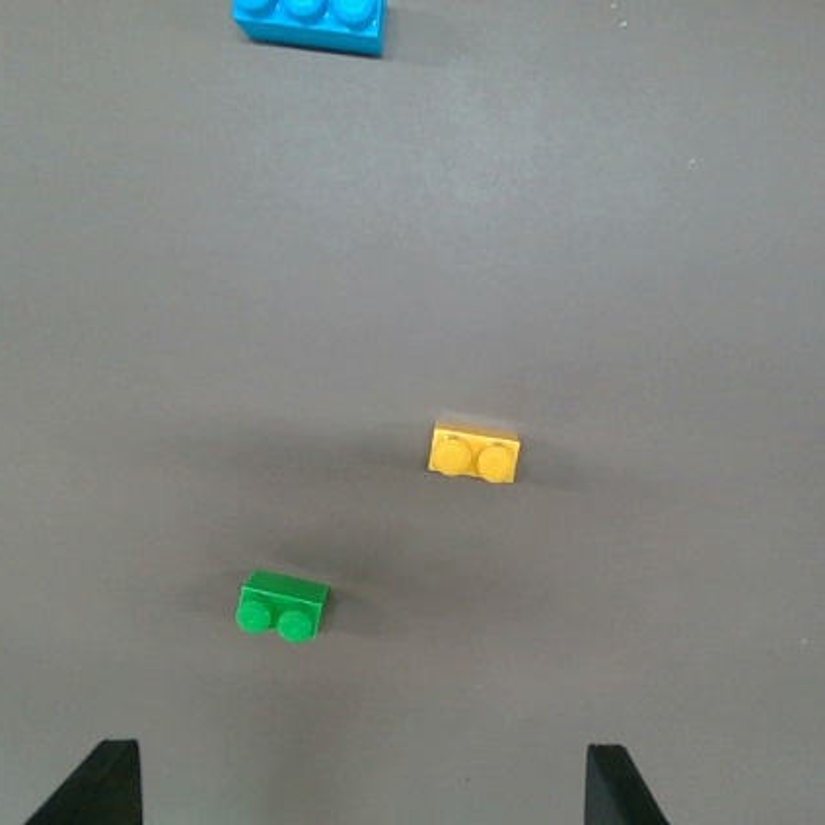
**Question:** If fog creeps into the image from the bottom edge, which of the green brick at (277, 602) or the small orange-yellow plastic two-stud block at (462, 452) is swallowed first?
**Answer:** The green brick.

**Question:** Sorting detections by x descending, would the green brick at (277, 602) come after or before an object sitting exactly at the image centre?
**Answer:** After.

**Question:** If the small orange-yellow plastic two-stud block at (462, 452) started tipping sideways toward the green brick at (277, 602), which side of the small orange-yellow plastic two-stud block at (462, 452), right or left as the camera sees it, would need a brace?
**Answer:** Left.

